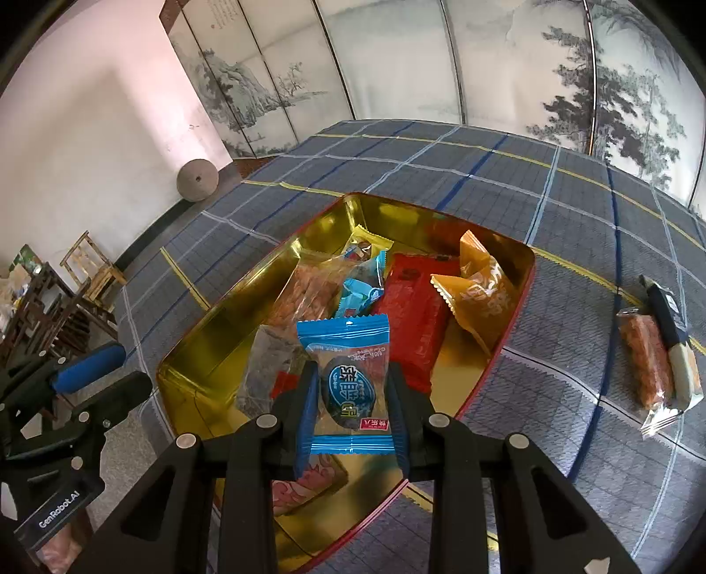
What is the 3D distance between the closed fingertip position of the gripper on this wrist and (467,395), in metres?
0.077

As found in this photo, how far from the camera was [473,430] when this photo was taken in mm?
136

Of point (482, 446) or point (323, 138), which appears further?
point (323, 138)

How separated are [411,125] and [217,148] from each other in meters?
2.834

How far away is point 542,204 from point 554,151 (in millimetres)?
212

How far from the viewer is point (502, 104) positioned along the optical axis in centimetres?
63.9

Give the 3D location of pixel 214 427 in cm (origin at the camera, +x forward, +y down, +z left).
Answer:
(17.8, 10.0, 10.8)

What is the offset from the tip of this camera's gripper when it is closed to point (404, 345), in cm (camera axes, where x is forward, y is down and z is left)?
(4.0, -0.8, -3.3)

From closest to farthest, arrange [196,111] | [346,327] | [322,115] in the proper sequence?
1. [346,327]
2. [322,115]
3. [196,111]

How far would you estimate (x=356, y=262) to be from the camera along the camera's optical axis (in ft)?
0.700

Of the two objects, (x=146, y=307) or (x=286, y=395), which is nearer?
(x=286, y=395)

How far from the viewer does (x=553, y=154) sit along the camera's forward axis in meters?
0.309

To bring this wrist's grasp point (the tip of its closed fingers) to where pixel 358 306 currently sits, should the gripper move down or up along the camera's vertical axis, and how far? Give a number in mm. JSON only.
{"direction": "up", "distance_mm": 32}

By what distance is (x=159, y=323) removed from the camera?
279 millimetres

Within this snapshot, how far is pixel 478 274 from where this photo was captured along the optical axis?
0.152 meters

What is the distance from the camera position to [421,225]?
0.209m

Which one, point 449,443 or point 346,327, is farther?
point 346,327

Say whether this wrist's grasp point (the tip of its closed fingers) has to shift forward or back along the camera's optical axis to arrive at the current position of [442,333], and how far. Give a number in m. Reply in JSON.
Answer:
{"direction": "forward", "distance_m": 0.045}

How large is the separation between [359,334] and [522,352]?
0.394 ft

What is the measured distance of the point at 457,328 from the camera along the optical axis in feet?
0.588

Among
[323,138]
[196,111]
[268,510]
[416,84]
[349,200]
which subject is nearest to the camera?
[268,510]

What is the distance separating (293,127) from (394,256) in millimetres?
1479

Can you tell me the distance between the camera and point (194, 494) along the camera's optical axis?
0.048 meters

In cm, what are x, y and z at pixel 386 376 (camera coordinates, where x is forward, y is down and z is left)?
(11.0, 3.2, -1.5)

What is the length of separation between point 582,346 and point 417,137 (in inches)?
17.34

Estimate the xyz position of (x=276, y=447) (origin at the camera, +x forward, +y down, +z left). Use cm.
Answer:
(7.0, 4.3, 2.2)

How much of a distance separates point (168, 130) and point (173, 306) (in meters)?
2.919
